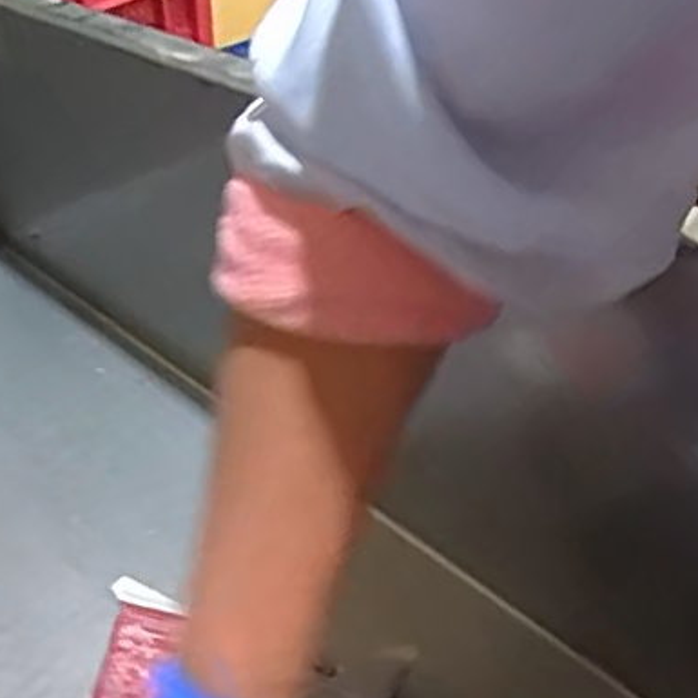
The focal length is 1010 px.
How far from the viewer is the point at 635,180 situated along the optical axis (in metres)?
0.315

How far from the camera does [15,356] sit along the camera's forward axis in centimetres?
72.2

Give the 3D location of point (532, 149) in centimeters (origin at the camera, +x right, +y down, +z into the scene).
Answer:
(5.1, -5.7, 29.3)

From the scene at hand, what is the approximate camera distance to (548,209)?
30.8 centimetres

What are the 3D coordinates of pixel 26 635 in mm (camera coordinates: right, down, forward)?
(-168, 149, 521)

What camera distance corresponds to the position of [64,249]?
82.8 centimetres

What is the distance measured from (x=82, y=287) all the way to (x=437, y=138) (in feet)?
1.863

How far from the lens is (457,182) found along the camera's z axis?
0.291 meters

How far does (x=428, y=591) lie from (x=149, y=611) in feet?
0.431

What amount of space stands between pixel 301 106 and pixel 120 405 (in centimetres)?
39.9

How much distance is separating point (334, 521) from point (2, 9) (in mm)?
503

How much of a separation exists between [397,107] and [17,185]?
761 millimetres

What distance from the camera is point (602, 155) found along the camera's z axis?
0.302 metres

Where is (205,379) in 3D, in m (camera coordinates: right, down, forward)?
(-0.098, 0.021, 0.683)

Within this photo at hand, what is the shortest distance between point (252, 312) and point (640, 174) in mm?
130

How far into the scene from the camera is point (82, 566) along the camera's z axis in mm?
563

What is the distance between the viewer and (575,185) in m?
0.305

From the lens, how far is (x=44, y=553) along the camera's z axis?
0.571 m
